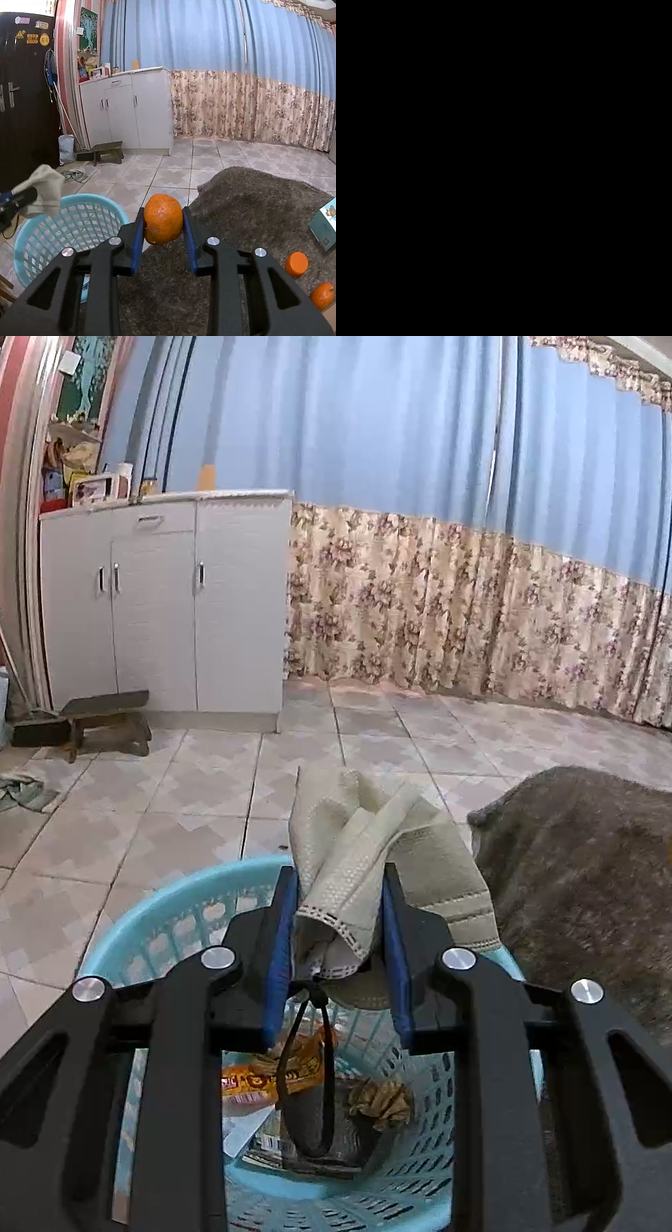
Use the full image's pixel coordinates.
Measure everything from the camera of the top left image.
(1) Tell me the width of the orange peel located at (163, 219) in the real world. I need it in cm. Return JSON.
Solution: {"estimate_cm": 2.6}
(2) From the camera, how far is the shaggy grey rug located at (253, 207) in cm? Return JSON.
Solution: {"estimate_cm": 25.4}
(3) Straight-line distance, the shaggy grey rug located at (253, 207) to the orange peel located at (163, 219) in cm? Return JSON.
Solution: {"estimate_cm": 23.0}
